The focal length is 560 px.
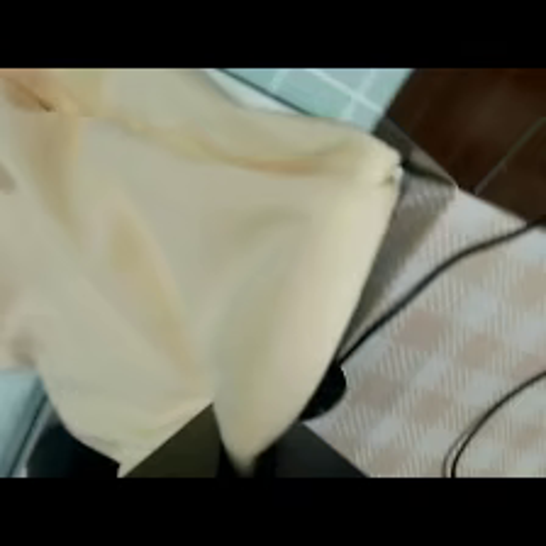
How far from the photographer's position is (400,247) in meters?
0.432

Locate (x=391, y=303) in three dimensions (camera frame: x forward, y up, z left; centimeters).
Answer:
(45.6, 0.0, -12.6)

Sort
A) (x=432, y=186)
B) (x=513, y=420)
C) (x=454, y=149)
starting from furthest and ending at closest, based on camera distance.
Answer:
(x=454, y=149), (x=513, y=420), (x=432, y=186)

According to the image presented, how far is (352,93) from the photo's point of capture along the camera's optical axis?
14.75 inches

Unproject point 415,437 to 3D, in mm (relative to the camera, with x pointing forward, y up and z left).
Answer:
(543, -130, -173)

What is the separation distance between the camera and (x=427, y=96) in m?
1.177

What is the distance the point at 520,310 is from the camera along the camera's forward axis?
1.652 feet

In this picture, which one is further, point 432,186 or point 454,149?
point 454,149

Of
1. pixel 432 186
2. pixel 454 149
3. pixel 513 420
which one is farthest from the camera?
pixel 454 149

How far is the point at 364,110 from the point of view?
382 millimetres

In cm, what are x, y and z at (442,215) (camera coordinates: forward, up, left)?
(43.1, 6.8, -15.8)

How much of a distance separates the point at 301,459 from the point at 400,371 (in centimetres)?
37.9

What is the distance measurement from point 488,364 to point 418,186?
0.209 metres

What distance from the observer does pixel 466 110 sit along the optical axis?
121.0cm

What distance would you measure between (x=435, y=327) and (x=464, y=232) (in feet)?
0.286

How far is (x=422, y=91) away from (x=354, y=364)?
89.8 centimetres

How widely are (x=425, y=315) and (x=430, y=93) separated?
34.16 inches

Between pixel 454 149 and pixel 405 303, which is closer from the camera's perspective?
pixel 405 303

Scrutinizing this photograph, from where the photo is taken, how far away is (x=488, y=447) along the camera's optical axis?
22.75 inches

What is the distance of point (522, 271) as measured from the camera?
483 millimetres

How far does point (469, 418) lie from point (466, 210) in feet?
0.731

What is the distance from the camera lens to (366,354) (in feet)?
1.561

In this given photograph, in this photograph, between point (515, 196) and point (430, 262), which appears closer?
point (430, 262)
